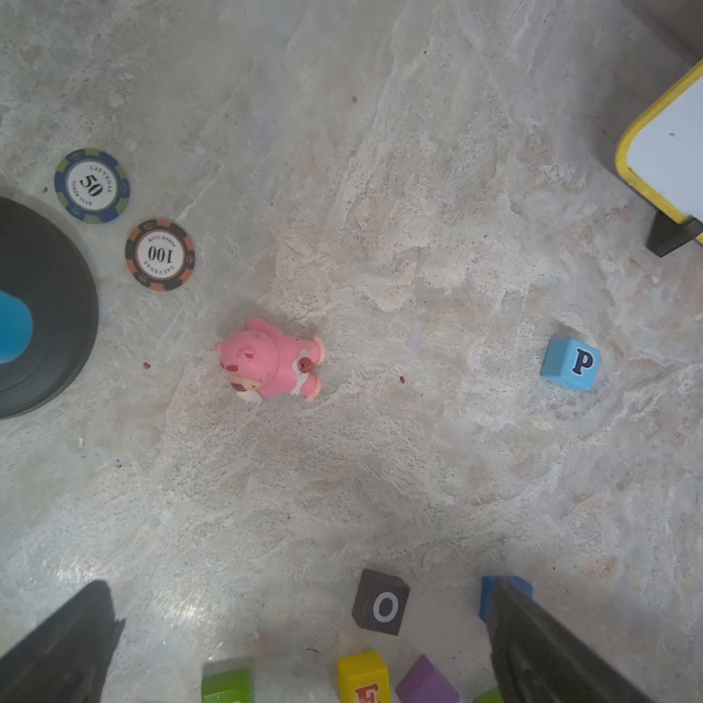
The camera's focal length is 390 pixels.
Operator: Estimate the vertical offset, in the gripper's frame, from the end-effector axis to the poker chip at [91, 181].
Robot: 76 mm up.
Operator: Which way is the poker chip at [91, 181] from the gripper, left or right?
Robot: Left.
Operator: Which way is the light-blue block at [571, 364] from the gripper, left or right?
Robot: Right.
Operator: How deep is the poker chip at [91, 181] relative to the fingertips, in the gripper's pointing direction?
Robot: Approx. 183 mm.
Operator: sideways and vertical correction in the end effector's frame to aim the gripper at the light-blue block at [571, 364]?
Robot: 187 mm to the right, then 33 mm down.
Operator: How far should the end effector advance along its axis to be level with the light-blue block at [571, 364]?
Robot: Approx. 184 mm.
